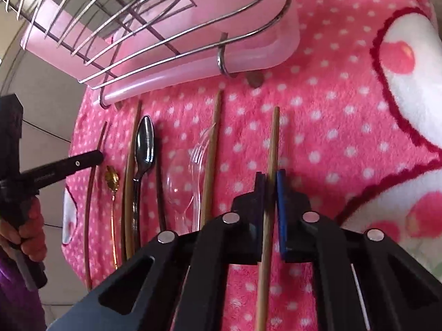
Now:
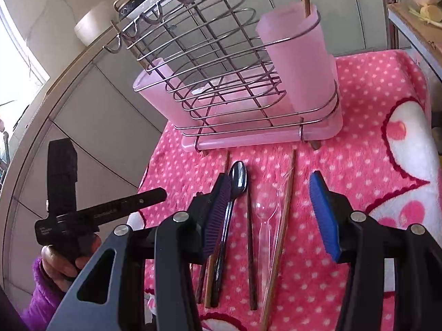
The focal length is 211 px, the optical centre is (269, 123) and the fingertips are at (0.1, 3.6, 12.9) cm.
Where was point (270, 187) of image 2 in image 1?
[185, 155]
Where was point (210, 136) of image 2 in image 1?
[113, 84]
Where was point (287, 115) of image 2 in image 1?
[193, 29]
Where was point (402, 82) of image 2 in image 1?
out of view
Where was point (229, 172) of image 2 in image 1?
[136, 135]
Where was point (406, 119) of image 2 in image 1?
[413, 40]
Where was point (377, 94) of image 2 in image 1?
[360, 0]
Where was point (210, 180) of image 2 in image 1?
[122, 146]
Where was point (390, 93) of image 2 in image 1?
out of view
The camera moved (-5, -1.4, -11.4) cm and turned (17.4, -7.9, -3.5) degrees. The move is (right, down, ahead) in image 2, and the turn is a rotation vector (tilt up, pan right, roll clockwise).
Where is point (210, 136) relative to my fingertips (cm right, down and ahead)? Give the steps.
Same point in image 1: (113, 84)
Lens distortion: too large to triangulate
Depth by eye ≈ 32.2 cm
Right of the camera ≈ -9.4 cm
Down from the camera ≈ 2.1 cm
From the fingertips = (right, down, depth) - fingertips = (-9.4, 2.1, 32.2) - (0.1, 3.6, 12.9) = (-9.5, -1.5, 19.3) cm
Between the fingers? no
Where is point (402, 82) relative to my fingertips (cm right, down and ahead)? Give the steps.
Same point in image 1: out of view, so can't triangulate
Depth by eye ≈ 26.1 cm
Right of the camera ≈ 19.6 cm
Down from the camera ≈ -5.9 cm
From the fingertips = (right, down, depth) - fingertips = (19.6, -5.9, 26.1) - (0.1, 3.6, 12.9) = (19.5, -9.5, 13.2) cm
Between the fingers? no
